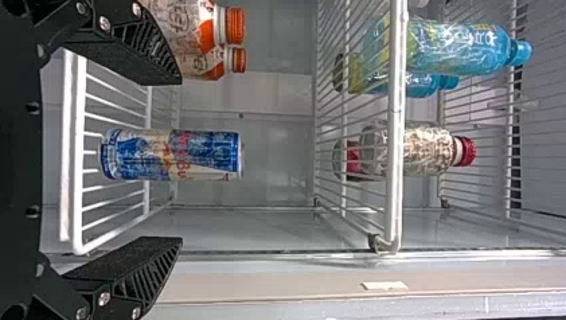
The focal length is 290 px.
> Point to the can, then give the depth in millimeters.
(171, 155), 286mm
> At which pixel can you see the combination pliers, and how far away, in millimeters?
not in this picture
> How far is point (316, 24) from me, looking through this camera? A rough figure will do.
607mm
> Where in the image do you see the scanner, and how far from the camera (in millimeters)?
not in view
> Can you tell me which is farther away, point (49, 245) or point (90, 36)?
point (49, 245)
